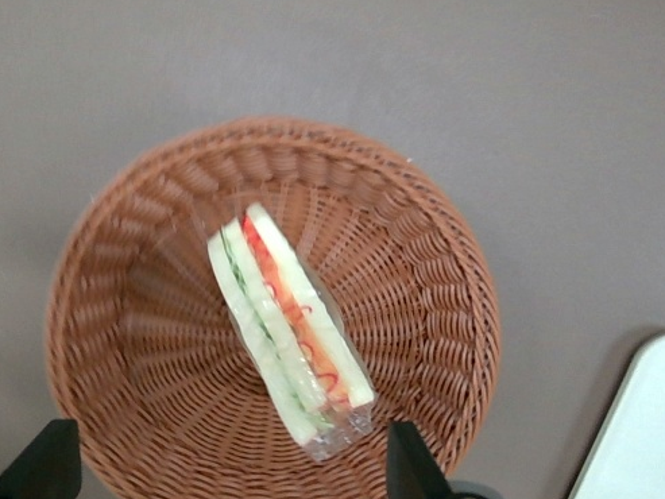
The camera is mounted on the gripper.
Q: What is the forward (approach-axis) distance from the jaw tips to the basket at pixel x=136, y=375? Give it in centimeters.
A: 21.3 cm
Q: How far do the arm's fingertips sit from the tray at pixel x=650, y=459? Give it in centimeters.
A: 39.5 cm
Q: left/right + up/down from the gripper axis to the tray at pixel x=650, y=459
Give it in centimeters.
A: right: 30.2 cm, then down: 13.7 cm
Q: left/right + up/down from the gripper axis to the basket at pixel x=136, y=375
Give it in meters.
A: left: 0.089 m, then down: 0.067 m
